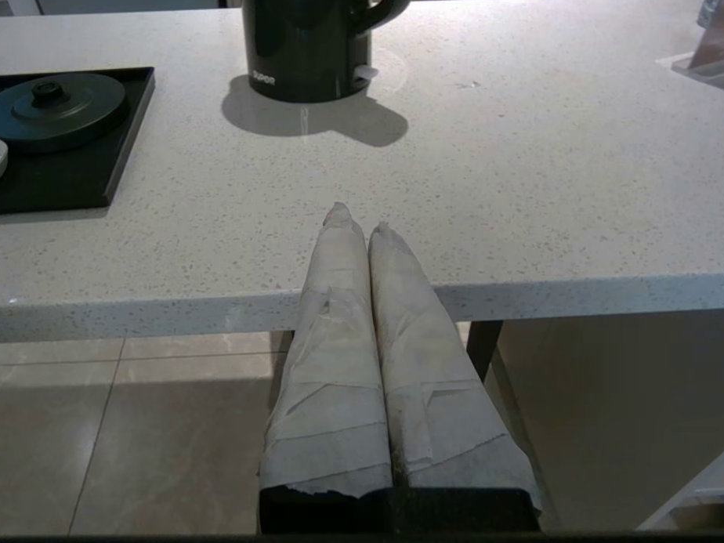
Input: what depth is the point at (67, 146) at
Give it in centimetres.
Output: Around 43.0 cm
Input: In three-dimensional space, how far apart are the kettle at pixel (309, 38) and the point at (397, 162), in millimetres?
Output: Around 153 mm
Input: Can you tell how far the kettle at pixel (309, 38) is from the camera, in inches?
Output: Around 18.5 in
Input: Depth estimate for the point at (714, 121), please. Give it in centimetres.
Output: Around 49.8 cm
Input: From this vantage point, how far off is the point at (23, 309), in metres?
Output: Around 0.303 m
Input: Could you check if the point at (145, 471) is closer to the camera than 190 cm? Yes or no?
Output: Yes
